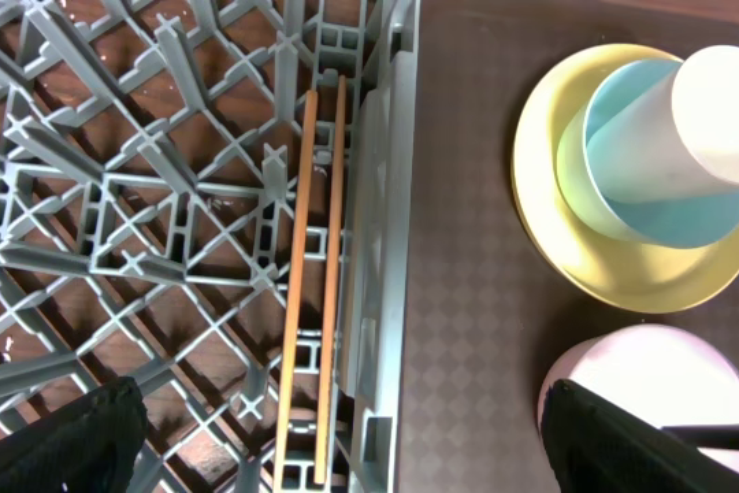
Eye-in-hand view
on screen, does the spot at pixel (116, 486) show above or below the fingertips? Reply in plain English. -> In the shot, the spot at pixel (116, 486) is below the fingertips.
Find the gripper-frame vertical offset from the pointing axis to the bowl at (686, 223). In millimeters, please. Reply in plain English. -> It's 36 millimetres down.
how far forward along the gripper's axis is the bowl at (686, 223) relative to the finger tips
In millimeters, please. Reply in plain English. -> About 186 millimetres, forward only.
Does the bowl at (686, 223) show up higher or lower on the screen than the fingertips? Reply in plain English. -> In the image, the bowl at (686, 223) appears higher than the fingertips.
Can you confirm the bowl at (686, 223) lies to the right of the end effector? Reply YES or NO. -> YES
